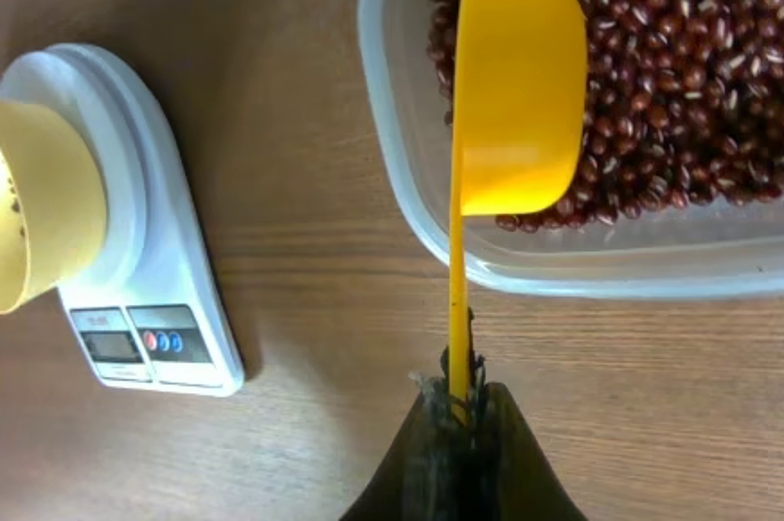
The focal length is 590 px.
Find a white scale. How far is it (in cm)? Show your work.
Location: (142, 302)
Edges: (64, 46), (170, 390)
Size in the image = sqrt((170 - 64)**2 + (390 - 46)**2) = 360 px
Real size ~ 21.6 cm
Depth = focal length * real size / size in the image = 590 * 21.6 / 360 = 35.4 cm
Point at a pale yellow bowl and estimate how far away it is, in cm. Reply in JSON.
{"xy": [9, 160], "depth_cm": 27.3}
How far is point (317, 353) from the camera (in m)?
0.318
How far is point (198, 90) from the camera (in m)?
0.321
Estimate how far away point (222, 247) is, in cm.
33.9
